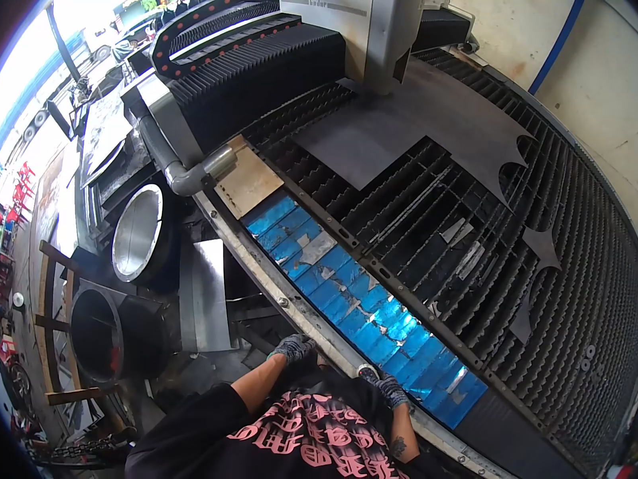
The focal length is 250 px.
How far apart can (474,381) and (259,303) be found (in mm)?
1404

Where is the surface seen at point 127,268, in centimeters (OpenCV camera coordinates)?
(-132.6, 18.6, 129.3)

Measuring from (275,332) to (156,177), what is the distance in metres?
1.417

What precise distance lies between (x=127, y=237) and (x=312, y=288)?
1.459 meters

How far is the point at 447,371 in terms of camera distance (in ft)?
2.179

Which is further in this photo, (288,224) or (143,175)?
(143,175)

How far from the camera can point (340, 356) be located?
0.706m

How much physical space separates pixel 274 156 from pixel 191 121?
0.416 metres

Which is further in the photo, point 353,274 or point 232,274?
point 232,274

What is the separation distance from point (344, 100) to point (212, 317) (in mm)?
1582

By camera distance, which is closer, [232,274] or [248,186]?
[248,186]

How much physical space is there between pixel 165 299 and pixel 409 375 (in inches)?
68.49

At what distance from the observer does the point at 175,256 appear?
1.492m

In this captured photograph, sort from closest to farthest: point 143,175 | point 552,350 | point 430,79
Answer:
1. point 552,350
2. point 430,79
3. point 143,175

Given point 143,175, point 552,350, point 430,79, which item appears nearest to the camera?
point 552,350

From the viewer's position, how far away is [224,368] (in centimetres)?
134.7

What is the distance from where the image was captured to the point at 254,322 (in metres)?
1.489

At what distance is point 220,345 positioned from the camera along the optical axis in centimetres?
133.6

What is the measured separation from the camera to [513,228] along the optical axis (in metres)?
1.031

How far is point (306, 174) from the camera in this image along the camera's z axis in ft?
3.224

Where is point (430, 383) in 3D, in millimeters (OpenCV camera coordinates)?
(364, 484, 656)

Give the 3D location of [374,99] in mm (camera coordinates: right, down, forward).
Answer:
(277, -740, 1115)

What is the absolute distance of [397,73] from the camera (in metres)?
0.935
